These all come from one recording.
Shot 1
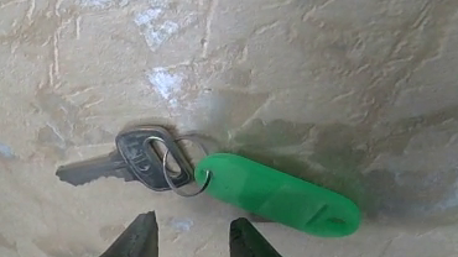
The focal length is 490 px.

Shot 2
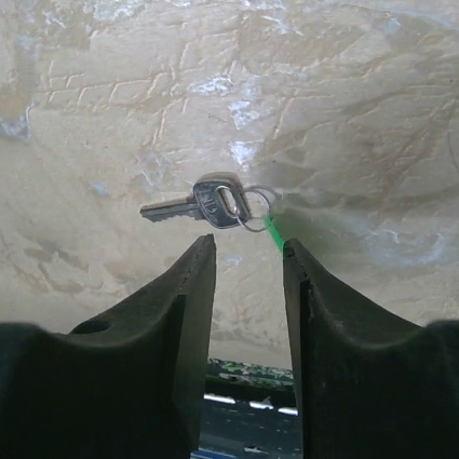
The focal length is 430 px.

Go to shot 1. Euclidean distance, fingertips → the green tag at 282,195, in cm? Roughly 3.0 cm.
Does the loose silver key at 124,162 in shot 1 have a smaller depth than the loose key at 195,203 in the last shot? Yes.
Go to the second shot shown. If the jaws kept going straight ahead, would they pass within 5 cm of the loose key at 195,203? Yes.
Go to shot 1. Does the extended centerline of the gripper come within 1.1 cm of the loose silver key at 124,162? No.
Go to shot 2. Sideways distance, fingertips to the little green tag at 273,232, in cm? Right 1.1 cm.
